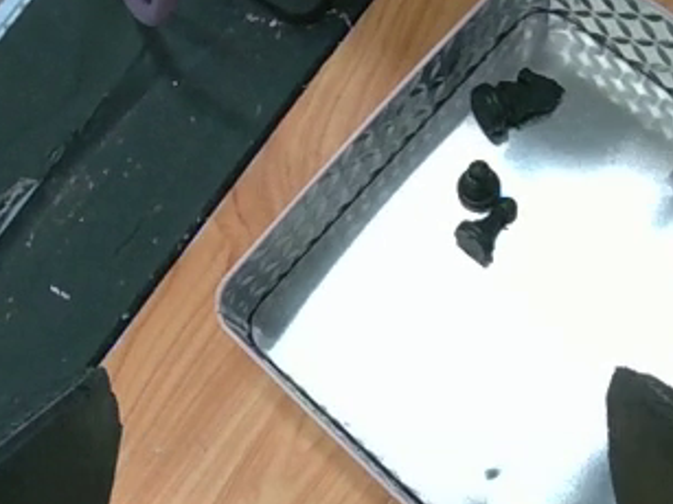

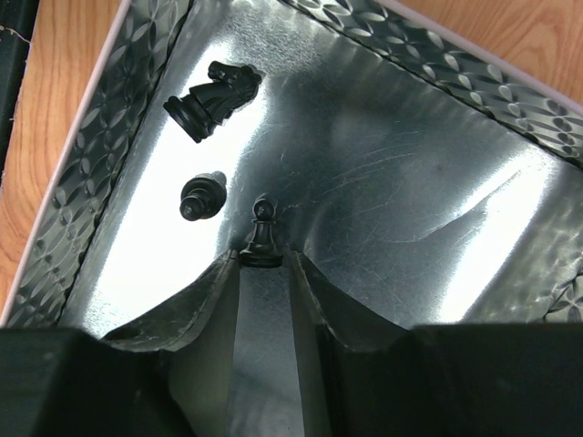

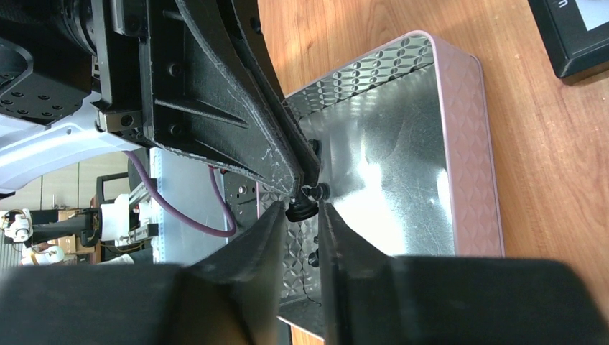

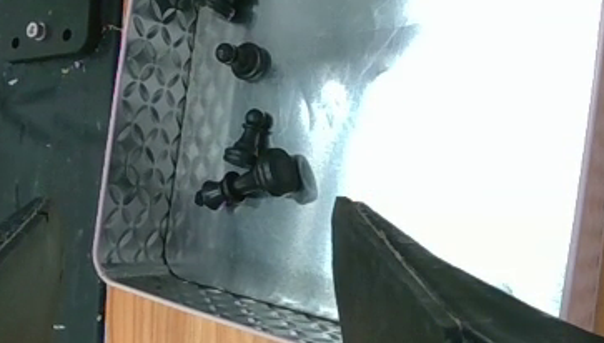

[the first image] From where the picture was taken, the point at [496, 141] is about thirty-five centimetres away.
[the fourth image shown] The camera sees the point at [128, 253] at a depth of twenty-nine centimetres.
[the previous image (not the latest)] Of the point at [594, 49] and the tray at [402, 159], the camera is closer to the point at [594, 49].
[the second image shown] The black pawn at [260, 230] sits fourteen centimetres from the camera.
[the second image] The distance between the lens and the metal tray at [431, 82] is fourteen centimetres.
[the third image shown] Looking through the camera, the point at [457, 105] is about fifteen centimetres away.
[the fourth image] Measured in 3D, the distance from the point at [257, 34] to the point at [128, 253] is eleven centimetres.
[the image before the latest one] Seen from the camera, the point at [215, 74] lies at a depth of fourteen centimetres.
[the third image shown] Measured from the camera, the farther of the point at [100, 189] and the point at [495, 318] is the point at [100, 189].
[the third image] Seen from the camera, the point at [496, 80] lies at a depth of seventeen centimetres.
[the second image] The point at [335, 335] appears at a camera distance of seven centimetres.
